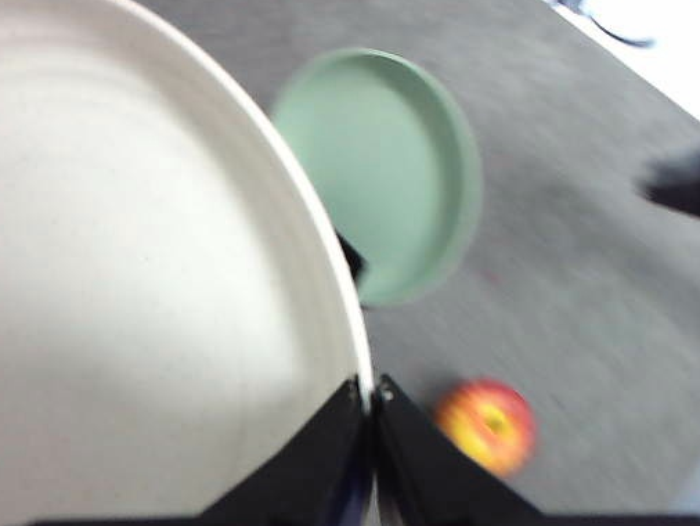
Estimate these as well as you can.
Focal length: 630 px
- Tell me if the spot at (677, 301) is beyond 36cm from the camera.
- yes
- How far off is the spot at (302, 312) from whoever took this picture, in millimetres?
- ~153mm
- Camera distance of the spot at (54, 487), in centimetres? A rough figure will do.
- ~17cm
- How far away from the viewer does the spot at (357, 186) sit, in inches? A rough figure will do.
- ~21in
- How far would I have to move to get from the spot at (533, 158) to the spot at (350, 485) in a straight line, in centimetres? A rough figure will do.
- ~68cm
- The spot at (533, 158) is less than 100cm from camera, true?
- yes
